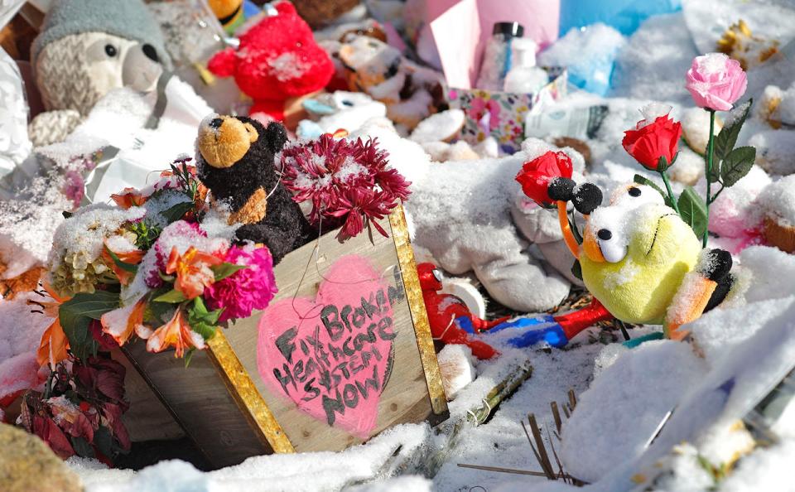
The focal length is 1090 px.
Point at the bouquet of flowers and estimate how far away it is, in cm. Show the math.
Pixel: (151, 272)
Endpoints: (45, 306), (264, 246)
Size in pixels = sqrt((264 - 45)**2 + (306 - 246)**2) = 227 px
Real size ~ 25.4 cm
Depth = focal length * real size / size in pixels = 1090 * 25.4 / 227 = 122.0 cm
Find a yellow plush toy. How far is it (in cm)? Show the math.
Pixel: (631, 251)
Endpoints: (523, 166), (704, 311)
Size in pixels = sqrt((704 - 523)**2 + (311 - 166)**2) = 232 px
Real size ~ 28.2 cm
Depth = focal length * real size / size in pixels = 1090 * 28.2 / 232 = 132.5 cm
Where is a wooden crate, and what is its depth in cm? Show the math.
Pixel: (266, 404)
Endpoints: (176, 419), (422, 307)
Size in pixels = sqrt((422 - 176)**2 + (419 - 307)**2) = 270 px
Real size ~ 32.7 cm
Depth = focal length * real size / size in pixels = 1090 * 32.7 / 270 = 132.0 cm
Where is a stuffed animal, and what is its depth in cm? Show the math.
Pixel: (484, 221)
Endpoints: (368, 123), (568, 292)
Size in pixels = sqrt((568 - 368)**2 + (292 - 123)**2) = 262 px
Real size ~ 40.5 cm
Depth = focal length * real size / size in pixels = 1090 * 40.5 / 262 = 168.5 cm
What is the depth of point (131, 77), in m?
2.02
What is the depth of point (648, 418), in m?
1.09
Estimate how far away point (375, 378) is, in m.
1.36
